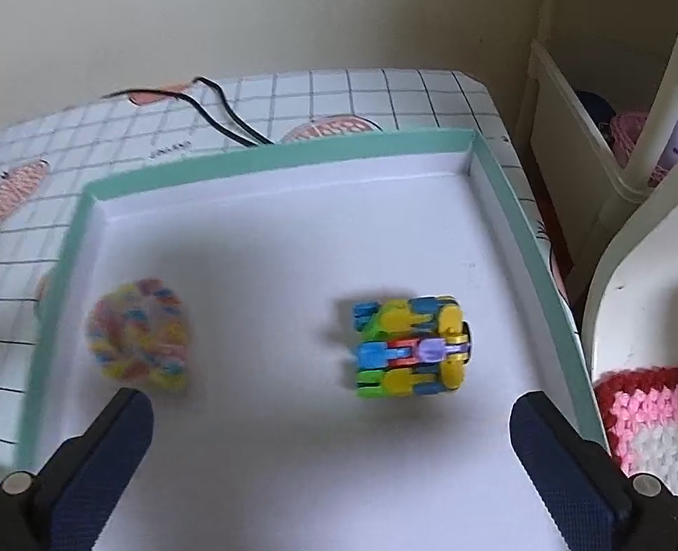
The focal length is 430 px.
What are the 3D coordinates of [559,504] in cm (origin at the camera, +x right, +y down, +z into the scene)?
(4.8, 5.0, 7.5)

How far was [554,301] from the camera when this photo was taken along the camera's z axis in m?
0.162

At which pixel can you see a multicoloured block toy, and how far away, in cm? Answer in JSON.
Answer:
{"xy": [408, 347], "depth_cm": 14.6}

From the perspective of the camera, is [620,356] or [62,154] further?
[62,154]

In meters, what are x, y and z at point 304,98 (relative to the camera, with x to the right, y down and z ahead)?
(-0.026, -0.132, 0.303)

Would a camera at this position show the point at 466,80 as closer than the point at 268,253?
No

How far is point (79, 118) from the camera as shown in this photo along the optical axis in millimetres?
318

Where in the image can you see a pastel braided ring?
(138, 336)

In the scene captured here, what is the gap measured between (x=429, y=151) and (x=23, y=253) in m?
0.268

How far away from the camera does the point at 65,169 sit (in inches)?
10.99

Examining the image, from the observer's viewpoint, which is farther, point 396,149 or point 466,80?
point 466,80

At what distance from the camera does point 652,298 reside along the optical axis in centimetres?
17.8

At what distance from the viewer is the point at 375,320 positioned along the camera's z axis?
158 mm

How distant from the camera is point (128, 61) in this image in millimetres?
368

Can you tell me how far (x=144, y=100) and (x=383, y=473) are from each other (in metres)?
0.337

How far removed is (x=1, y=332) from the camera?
0.655 ft

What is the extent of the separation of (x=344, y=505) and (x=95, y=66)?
459 millimetres

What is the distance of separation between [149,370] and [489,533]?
0.494ft

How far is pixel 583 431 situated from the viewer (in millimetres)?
138
